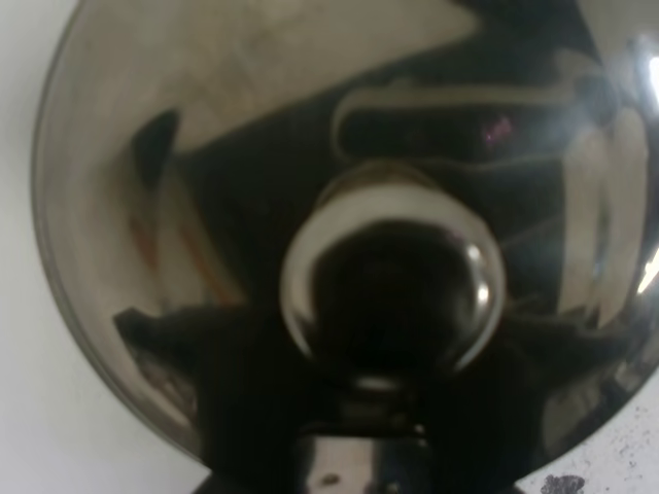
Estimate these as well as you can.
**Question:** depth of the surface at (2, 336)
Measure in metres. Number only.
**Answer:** 0.189

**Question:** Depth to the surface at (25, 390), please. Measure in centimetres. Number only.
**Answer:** 19.1

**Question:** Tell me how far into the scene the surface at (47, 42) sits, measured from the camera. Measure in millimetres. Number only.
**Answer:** 174

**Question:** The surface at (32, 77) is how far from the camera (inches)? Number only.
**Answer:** 7.0

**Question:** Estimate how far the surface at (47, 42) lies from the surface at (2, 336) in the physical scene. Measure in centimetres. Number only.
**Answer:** 8.7

